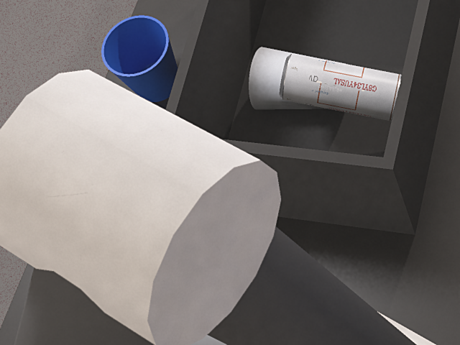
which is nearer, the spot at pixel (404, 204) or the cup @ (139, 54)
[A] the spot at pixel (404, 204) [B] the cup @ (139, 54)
[A]
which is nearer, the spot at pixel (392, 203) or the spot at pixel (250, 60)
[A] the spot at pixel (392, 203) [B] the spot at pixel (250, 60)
[A]
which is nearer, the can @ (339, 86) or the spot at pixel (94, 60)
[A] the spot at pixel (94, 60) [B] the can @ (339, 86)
[B]
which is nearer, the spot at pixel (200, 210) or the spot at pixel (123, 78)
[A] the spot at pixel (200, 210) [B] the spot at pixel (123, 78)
[A]
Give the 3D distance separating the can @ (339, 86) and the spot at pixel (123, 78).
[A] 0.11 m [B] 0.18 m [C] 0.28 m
[C]
